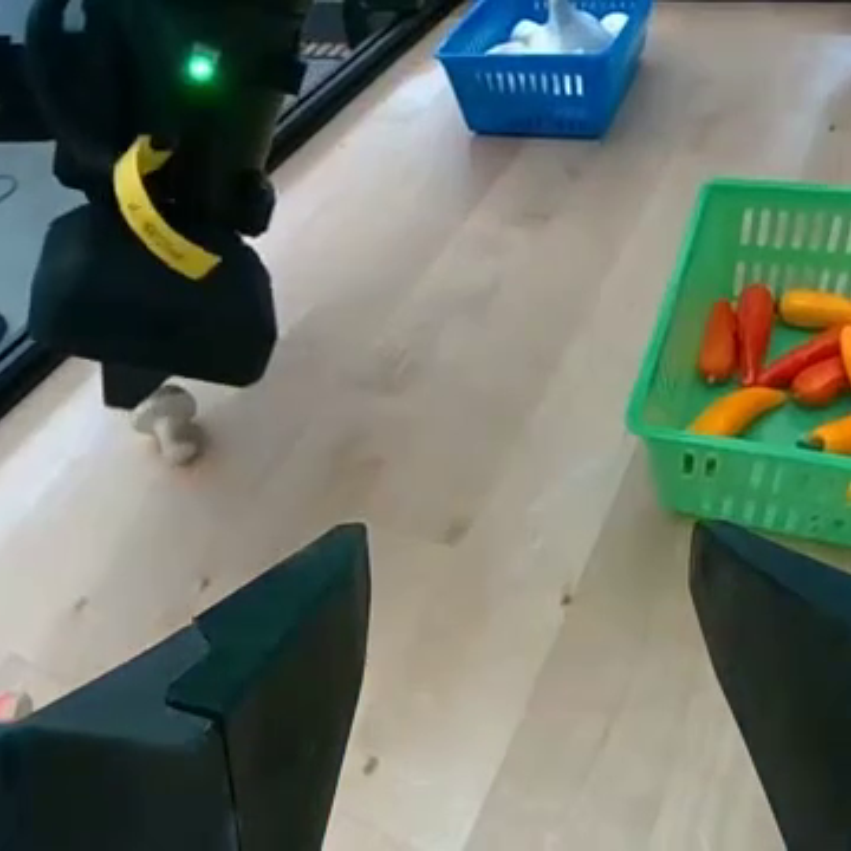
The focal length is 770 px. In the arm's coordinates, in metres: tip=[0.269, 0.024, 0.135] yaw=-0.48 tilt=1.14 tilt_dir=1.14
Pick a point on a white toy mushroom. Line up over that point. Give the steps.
White toy mushroom: at (169, 412)
Spot straight below the gripper: below the image
Offset right in the image ≈ -0.150 m
Offset up in the image ≈ 0.182 m
Image right, in the arm's axes = (cos(yaw), sin(yaw)) = (cos(-0.48), sin(-0.48)) = (0.887, -0.462)
Image up, in the arm's axes = (-sin(yaw), cos(yaw)) = (0.462, 0.887)
Move = offset right · image right + offset up · image up = -0.150 · (0.887, -0.462) + 0.182 · (0.462, 0.887) = (-0.049, 0.231) m
Goal = tip + move = (0.269, 0.024) + (-0.049, 0.231) = (0.220, 0.255) m
Distance to move = √((-0.049)² + 0.231²) = 0.236 m
Already lined up (within 0.02 m)? 0.236 ≥ 0.02, so no
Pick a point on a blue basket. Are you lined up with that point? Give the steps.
Blue basket: at (530, 95)
Spot straight below the gripper: below the image
Offset right in the image ≈ 0.026 m
Offset up in the image ≈ 0.415 m
Image right, in the arm's axes = (cos(yaw), sin(yaw)) = (cos(-0.48), sin(-0.48)) = (0.887, -0.462)
Image up, in the arm's axes = (-sin(yaw), cos(yaw)) = (0.462, 0.887)
Move = offset right · image right + offset up · image up = 0.026 · (0.887, -0.462) + 0.415 · (0.462, 0.887) = (0.215, 0.356) m
Goal = tip + move = (0.269, 0.024) + (0.215, 0.356) = (0.484, 0.380) m
Distance to move = √(0.215² + 0.356²) = 0.416 m
Lined up (within 0.02 m)? 0.416 ≥ 0.02, so no
